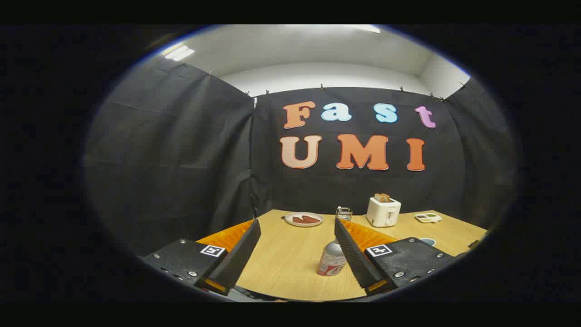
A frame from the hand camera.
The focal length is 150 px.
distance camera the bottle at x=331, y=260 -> 27.1 cm
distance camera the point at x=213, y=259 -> 6.2 cm
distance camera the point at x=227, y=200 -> 95.5 cm
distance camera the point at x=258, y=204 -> 106.1 cm
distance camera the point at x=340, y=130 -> 90.4 cm
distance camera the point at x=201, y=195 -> 79.7 cm
